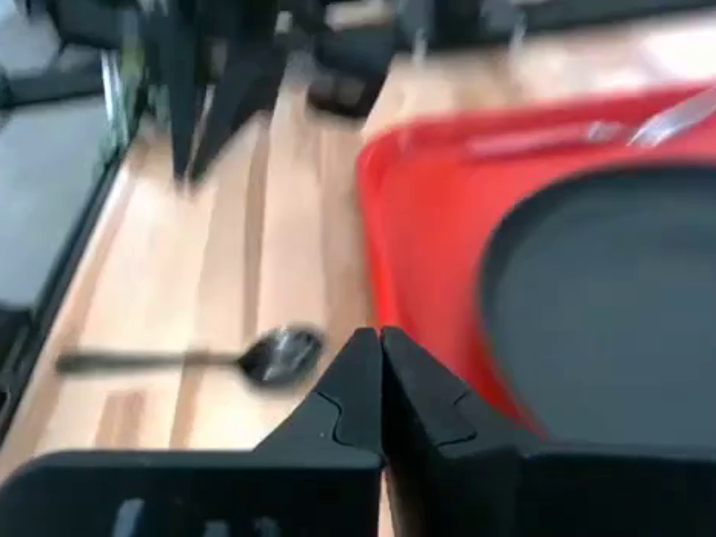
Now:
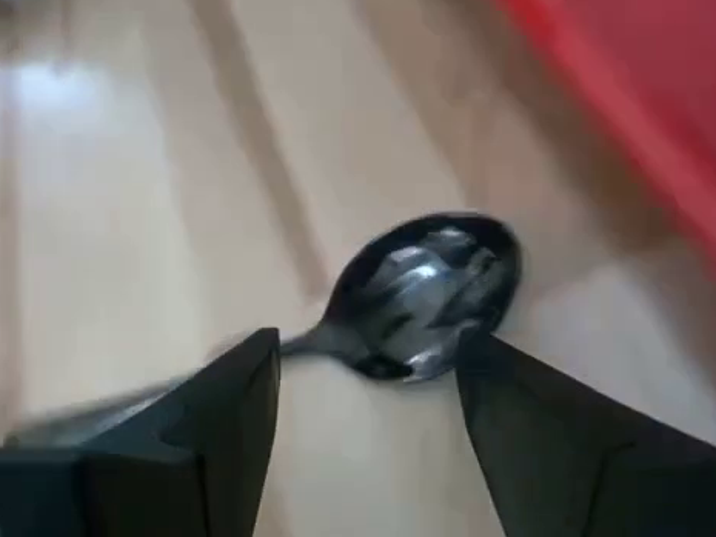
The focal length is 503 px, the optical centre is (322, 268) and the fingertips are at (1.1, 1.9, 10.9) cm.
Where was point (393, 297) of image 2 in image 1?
[271, 350]
